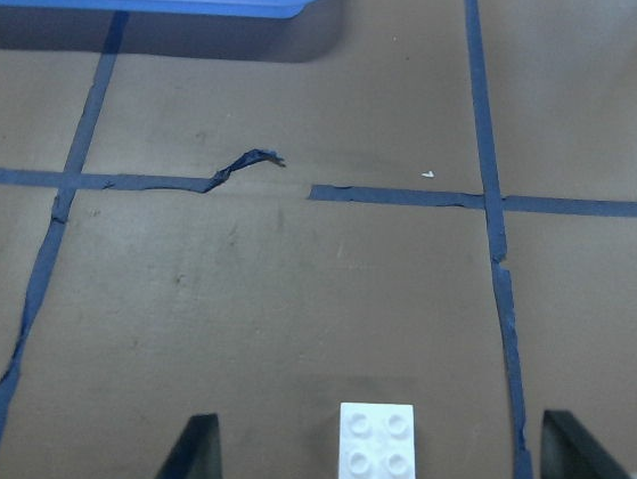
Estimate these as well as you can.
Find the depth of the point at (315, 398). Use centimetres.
25.0 centimeters
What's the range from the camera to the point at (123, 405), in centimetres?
24.8 centimeters
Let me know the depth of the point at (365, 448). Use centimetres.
22.1 centimeters
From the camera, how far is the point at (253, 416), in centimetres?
24.6 centimeters
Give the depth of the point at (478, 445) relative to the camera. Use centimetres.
24.2 centimeters
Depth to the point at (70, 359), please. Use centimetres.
25.7 centimeters
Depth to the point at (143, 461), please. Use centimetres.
23.7 centimeters
